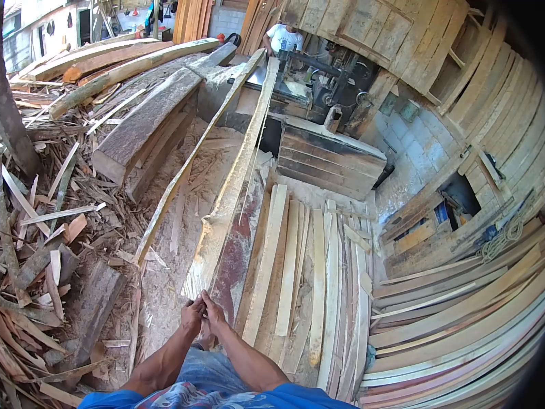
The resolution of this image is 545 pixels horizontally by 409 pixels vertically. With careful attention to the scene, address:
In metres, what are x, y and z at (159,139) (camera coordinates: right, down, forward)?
(-0.935, -0.557, 1.514)

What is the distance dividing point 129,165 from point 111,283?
0.742 m

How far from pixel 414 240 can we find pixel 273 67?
7.639 ft

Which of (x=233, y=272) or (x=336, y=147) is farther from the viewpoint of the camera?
(x=336, y=147)

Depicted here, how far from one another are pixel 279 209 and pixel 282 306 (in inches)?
33.24

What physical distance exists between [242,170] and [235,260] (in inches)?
32.74

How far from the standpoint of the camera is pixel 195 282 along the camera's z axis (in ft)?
1.942

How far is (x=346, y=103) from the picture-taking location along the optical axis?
1801 millimetres

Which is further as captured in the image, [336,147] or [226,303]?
[336,147]

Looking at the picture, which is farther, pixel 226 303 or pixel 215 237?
pixel 226 303

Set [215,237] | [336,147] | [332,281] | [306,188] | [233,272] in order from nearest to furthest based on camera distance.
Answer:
[215,237], [233,272], [332,281], [336,147], [306,188]

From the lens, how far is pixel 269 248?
1.687 meters

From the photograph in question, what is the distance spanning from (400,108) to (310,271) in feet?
6.227

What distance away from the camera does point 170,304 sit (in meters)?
1.134

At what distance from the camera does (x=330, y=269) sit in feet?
5.831

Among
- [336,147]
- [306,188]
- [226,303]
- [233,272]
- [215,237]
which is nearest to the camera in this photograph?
[215,237]

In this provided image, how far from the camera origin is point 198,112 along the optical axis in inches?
78.99

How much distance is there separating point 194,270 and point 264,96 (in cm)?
133.0

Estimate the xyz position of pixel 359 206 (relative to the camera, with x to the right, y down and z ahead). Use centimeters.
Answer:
(106.4, 1.5, 238.5)

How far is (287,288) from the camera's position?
5.310ft

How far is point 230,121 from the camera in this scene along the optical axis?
2.102 metres

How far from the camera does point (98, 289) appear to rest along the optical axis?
869 mm

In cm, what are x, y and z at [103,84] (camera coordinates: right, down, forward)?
(-149.9, -115.0, 121.1)
